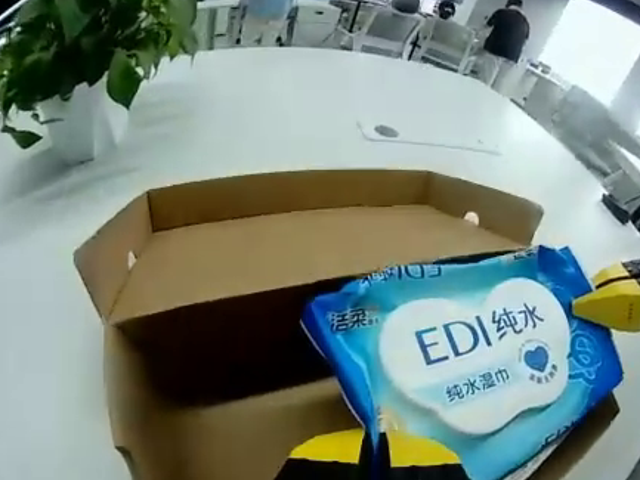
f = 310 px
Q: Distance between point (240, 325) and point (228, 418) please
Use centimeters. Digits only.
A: 7.7
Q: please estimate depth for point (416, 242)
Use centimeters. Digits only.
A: 21.3
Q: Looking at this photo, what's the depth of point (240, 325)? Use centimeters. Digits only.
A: 16.2
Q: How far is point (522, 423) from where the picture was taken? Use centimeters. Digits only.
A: 10.1
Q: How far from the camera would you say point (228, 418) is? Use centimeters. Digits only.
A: 18.0
